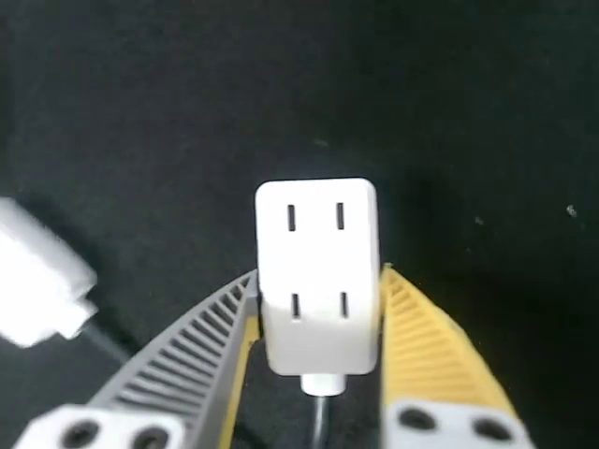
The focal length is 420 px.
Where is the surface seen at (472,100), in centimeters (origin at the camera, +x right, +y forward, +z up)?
(5.6, 13.2, 3.7)

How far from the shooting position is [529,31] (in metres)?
0.128

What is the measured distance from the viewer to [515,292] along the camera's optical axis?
13.0 centimetres

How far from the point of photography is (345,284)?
107 mm

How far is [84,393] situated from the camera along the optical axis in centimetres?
15.8

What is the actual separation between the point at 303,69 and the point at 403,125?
0.038 meters

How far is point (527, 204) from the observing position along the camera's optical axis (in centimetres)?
12.9

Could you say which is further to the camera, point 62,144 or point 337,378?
point 62,144

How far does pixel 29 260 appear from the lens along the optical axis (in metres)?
0.142

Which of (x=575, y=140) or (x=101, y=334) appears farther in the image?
(x=101, y=334)

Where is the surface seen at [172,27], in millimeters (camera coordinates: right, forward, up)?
(-41, 149, 67)

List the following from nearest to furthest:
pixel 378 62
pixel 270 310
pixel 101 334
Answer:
pixel 270 310 < pixel 378 62 < pixel 101 334

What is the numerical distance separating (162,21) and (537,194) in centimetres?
13.5

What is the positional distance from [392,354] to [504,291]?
2.29 inches

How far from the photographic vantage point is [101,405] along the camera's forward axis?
0.079 meters

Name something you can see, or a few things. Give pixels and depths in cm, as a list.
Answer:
- white outlet socket block [318, 270]: 10.7 cm

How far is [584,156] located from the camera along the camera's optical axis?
12.6 centimetres

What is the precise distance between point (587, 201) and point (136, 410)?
0.433 feet
